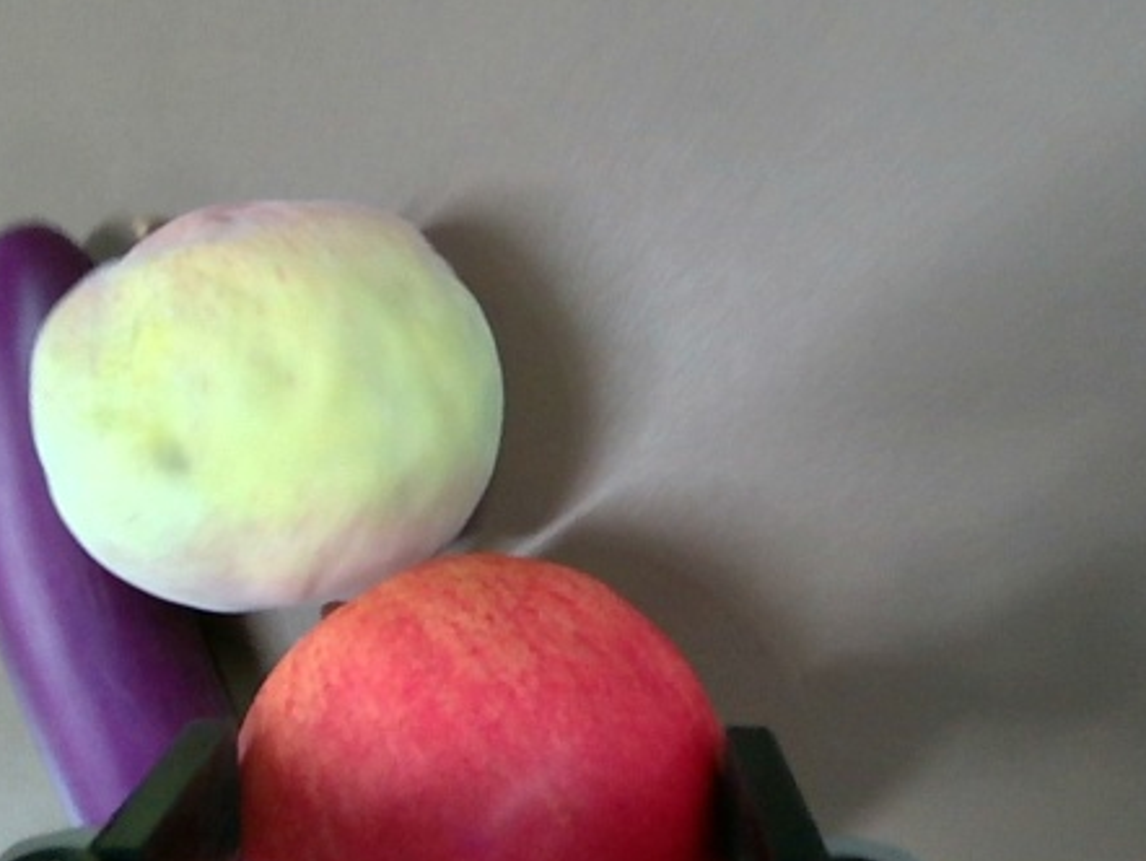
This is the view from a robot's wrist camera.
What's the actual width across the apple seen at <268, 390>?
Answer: About 7.8 centimetres.
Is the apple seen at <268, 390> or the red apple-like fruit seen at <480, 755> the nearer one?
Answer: Looks like the red apple-like fruit.
